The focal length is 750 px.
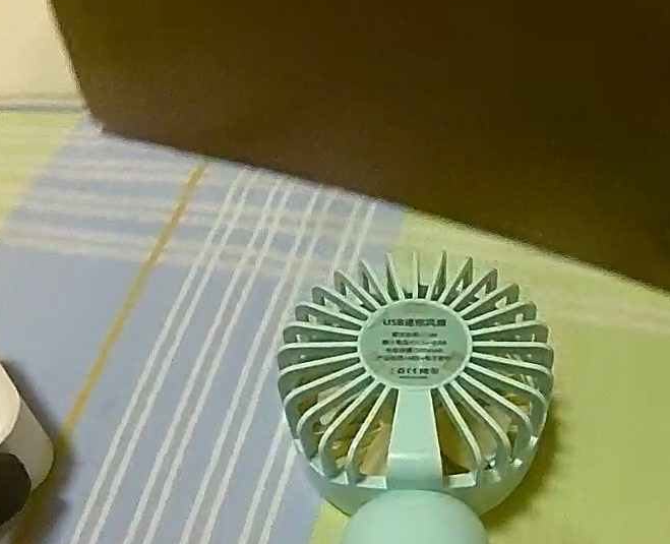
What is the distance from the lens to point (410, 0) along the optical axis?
18.4 cm

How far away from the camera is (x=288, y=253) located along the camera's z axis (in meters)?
0.236

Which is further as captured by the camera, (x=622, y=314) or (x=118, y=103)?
(x=118, y=103)

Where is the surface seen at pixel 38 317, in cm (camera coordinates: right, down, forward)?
(-9.5, 1.2, 23.1)

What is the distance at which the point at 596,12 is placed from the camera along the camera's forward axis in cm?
16.1

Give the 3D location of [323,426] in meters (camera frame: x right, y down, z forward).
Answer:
(-0.002, 0.030, 0.148)

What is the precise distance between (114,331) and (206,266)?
35mm

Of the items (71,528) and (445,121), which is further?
(445,121)

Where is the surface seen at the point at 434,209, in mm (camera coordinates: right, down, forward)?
(31, -20, 237)

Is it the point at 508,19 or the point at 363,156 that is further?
the point at 363,156

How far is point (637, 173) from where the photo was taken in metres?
0.187

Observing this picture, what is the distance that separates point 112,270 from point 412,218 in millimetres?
97

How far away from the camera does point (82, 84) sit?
0.273 m

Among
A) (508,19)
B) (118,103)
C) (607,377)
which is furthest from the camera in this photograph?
(118,103)

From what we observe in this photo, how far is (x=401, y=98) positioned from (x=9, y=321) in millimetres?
139

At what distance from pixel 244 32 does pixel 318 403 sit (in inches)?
4.85

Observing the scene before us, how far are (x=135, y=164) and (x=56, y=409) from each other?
10.5cm

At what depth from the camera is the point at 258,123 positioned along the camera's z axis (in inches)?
9.69

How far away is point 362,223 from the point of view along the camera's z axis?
0.793 ft

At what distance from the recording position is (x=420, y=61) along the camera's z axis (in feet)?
0.646

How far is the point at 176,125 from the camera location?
0.266 meters

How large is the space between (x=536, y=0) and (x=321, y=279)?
103 millimetres

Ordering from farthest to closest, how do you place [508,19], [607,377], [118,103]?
[118,103] > [607,377] > [508,19]
